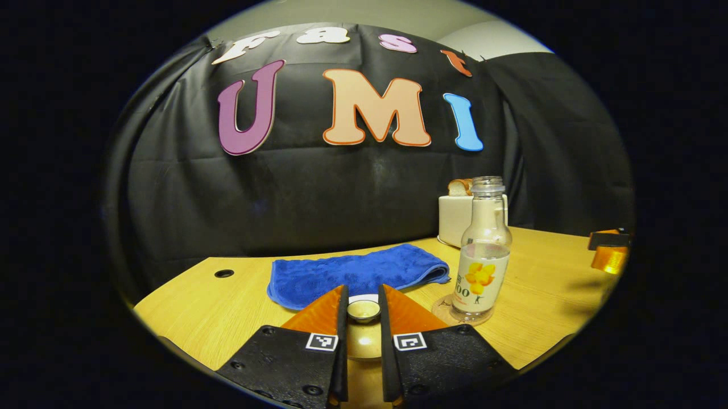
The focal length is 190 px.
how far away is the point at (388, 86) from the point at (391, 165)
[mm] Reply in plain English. The distance of the point at (391, 165) from the point at (388, 86) is about 314 millimetres.
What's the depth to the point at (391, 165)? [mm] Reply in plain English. The point at (391, 165) has a depth from the camera of 498 millimetres.
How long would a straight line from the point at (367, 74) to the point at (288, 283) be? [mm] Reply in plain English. The 3D distance between the point at (367, 74) and the point at (288, 283) comes to 681 millimetres.
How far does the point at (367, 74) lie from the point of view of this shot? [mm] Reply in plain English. The range from the camera to the point at (367, 74) is 441 millimetres.
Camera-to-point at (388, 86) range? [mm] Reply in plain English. In camera coordinates, the point at (388, 86) has a depth of 461 millimetres.
